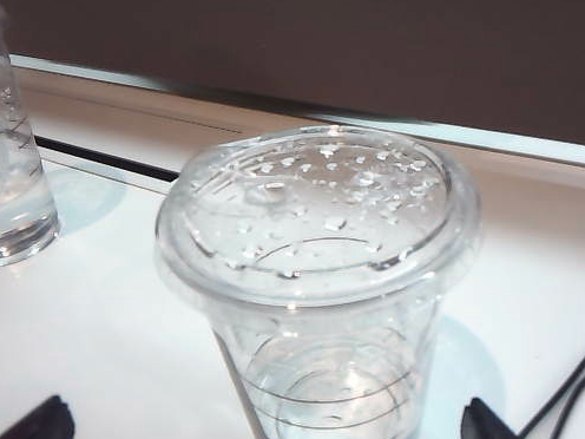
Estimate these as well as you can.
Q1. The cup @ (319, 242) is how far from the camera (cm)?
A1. approximately 15 cm

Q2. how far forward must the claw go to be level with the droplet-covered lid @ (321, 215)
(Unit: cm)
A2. approximately 7 cm

